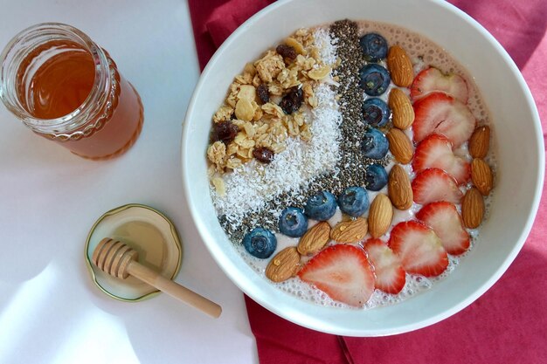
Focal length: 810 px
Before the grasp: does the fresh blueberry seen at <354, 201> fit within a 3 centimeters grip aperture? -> yes
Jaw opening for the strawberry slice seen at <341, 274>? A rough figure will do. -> approximately 3 centimeters
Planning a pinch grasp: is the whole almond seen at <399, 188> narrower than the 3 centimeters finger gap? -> yes
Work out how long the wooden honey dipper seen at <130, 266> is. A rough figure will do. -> approximately 7 centimeters
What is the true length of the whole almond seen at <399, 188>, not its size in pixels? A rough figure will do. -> approximately 2 centimeters
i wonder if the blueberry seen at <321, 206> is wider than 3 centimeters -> no
